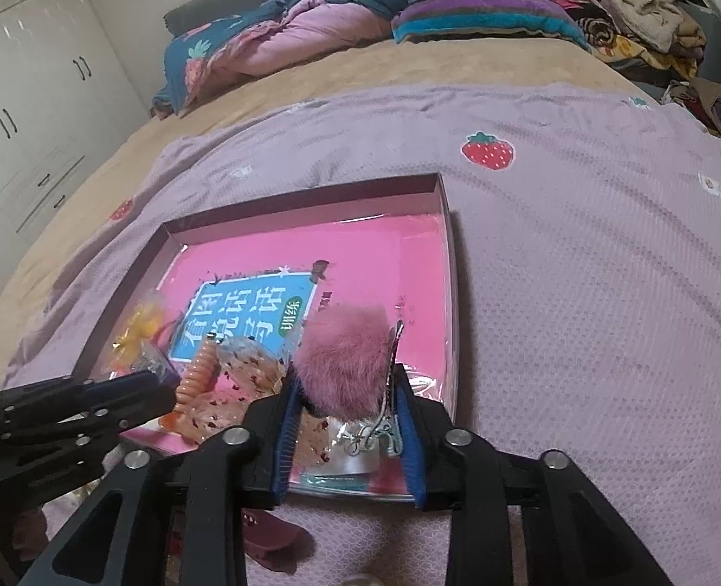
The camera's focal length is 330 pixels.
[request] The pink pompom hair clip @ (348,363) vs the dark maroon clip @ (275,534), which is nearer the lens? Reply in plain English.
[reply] Going with the pink pompom hair clip.
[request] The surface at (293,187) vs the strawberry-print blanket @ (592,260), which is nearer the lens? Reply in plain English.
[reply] Going with the strawberry-print blanket @ (592,260).
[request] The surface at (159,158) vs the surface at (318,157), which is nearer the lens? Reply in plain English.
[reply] Going with the surface at (318,157).
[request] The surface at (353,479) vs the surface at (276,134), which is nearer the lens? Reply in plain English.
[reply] Going with the surface at (353,479).
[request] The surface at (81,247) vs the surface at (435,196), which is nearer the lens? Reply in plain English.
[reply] Going with the surface at (435,196).
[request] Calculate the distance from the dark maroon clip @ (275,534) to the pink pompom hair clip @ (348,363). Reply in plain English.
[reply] The distance is about 106 millimeters.
